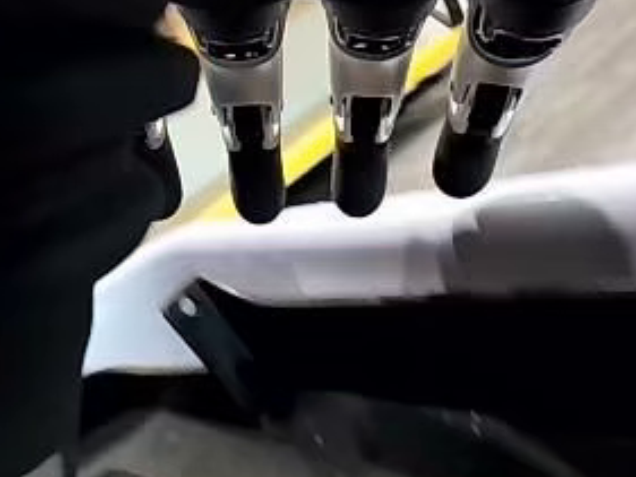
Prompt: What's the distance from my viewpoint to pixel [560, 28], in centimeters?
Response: 11.5 centimeters

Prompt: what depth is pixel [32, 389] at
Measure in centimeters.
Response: 6.6 centimeters

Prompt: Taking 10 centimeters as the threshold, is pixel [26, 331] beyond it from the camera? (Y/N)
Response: N

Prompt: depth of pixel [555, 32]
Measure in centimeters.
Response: 11.8 centimeters

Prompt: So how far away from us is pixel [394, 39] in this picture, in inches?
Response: 5.2 inches

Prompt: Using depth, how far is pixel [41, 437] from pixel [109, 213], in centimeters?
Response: 2.3 centimeters

